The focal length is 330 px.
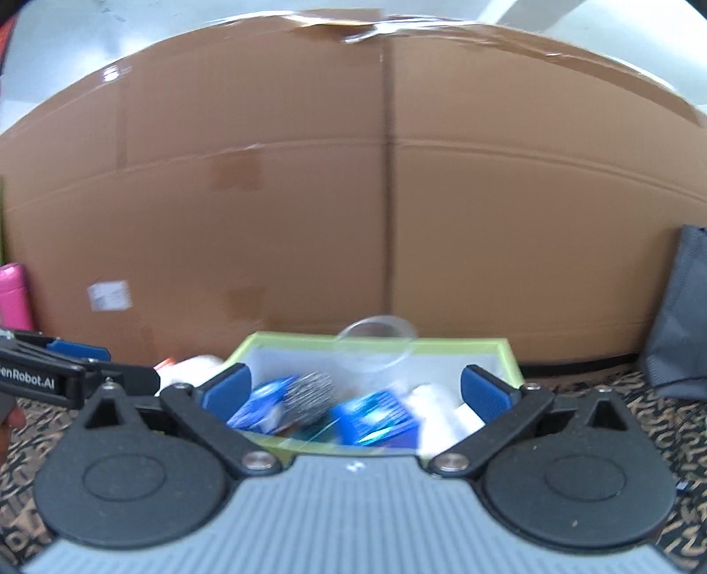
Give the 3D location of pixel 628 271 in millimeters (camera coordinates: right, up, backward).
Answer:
(379, 24, -340)

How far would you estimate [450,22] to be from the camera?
26.8 cm

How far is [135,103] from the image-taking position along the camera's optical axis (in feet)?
0.968

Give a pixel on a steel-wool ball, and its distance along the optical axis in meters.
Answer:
(309, 397), 0.278 meters

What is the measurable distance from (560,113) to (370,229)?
0.272 meters

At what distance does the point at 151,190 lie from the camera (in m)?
0.331

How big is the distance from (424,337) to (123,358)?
17.12 inches

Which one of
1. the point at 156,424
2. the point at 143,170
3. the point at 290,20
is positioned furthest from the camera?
the point at 143,170

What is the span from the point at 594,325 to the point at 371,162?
1.198 feet

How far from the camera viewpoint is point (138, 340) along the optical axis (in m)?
0.390

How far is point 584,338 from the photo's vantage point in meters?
0.373

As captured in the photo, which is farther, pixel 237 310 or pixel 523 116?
pixel 237 310

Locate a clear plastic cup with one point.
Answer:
[376, 340]

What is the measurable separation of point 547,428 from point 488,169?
0.309 meters

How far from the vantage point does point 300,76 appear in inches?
11.64

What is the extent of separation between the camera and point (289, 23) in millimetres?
274

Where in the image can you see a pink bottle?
[16, 296]

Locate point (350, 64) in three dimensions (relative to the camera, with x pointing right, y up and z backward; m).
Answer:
(-0.005, 0.240, -0.291)

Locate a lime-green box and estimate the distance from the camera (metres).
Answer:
[464,342], 0.316 metres

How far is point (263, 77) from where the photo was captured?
29.5 centimetres

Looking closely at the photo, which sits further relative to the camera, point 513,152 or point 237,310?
point 237,310
